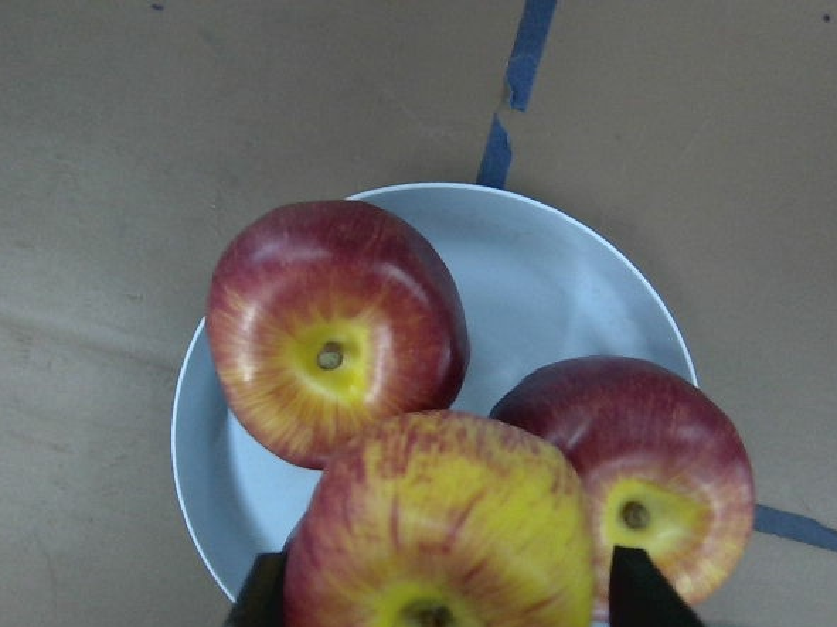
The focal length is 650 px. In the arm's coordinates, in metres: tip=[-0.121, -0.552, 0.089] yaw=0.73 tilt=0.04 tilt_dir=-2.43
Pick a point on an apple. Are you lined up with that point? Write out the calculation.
Apple: pixel (439, 552)
Spot straight below the gripper: (449, 581)
Offset right in the picture ~ -0.003 m
Offset up in the picture ~ 0.023 m
Picture right, in the arm's axes = (cos(yaw), sin(yaw)) = (cos(0.73), sin(0.73)) = (0.745, 0.667)
Picture up, in the arm's axes = (-sin(yaw), cos(yaw)) = (-0.667, 0.745)
Move = offset right * picture right + offset up * picture up = -0.003 * (0.745, 0.667) + 0.023 * (-0.667, 0.745) = (-0.018, 0.015) m
New position = tip + move = (-0.121, -0.552) + (-0.018, 0.015) = (-0.139, -0.537) m
Length of the move = sqrt((-0.018)**2 + 0.015**2) = 0.023 m
Lined up (within 0.02 m)? 0.023 >= 0.02, so no
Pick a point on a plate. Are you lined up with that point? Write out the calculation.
Plate: pixel (553, 269)
Spot straight below the gripper: (449, 581)
Offset right in the picture ~ 0.039 m
Offset up in the picture ~ 0.075 m
Picture right, in the arm's axes = (cos(yaw), sin(yaw)) = (cos(0.73), sin(0.73)) = (0.745, 0.667)
Picture up, in the arm's axes = (-sin(yaw), cos(yaw)) = (-0.667, 0.745)
Move = offset right * picture right + offset up * picture up = 0.039 * (0.745, 0.667) + 0.075 * (-0.667, 0.745) = (-0.021, 0.082) m
New position = tip + move = (-0.121, -0.552) + (-0.021, 0.082) = (-0.142, -0.470) m
Length of the move = sqrt((-0.021)**2 + 0.082**2) = 0.085 m
Lined up (within 0.02 m)? 0.085 >= 0.02, so no
